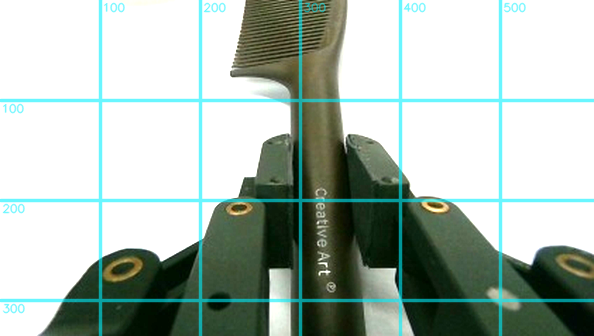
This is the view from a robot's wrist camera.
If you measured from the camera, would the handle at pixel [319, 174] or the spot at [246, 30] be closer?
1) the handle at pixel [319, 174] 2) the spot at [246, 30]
1) the handle at pixel [319, 174]
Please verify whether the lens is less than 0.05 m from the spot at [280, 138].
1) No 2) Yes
1) No
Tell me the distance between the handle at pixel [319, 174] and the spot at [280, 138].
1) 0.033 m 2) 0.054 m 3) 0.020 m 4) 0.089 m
3) 0.020 m
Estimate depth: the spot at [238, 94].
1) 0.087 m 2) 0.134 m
2) 0.134 m
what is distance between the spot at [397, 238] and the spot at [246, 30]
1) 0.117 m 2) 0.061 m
1) 0.117 m
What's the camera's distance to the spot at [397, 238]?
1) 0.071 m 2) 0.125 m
1) 0.071 m
